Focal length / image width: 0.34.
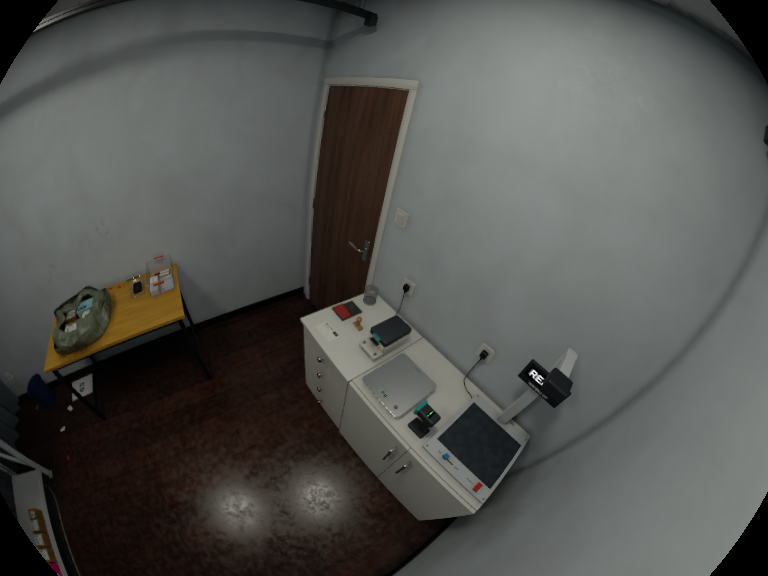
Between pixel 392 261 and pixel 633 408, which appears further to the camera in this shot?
pixel 392 261

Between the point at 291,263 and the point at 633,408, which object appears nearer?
the point at 633,408

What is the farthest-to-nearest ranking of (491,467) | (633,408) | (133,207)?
(133,207) > (491,467) > (633,408)

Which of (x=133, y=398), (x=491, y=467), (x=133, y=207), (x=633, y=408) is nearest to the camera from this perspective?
(x=633, y=408)

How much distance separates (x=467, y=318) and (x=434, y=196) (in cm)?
59.2

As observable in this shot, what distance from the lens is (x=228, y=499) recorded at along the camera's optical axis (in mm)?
1061

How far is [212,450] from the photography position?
1.278 meters

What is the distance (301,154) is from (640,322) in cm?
223.7

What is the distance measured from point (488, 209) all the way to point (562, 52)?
71.2 centimetres

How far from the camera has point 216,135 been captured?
124.9 cm

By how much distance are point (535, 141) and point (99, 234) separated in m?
2.432

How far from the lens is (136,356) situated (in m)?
1.549

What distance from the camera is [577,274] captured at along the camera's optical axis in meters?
0.752

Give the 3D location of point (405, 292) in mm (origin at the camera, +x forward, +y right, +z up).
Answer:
(1448, 119, -25)

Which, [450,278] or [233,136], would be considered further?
[233,136]

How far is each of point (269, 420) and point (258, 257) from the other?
4.366 ft

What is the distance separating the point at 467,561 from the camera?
0.618 m

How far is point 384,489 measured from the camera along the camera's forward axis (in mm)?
1380

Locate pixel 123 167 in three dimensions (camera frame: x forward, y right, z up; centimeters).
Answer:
(90.0, -158.7, 73.4)

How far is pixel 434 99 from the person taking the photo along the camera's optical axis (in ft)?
3.082

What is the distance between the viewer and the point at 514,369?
1.063 m

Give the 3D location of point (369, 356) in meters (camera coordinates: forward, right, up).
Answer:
(1.258, -0.071, -0.337)

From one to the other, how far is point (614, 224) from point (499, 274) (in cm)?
51.3
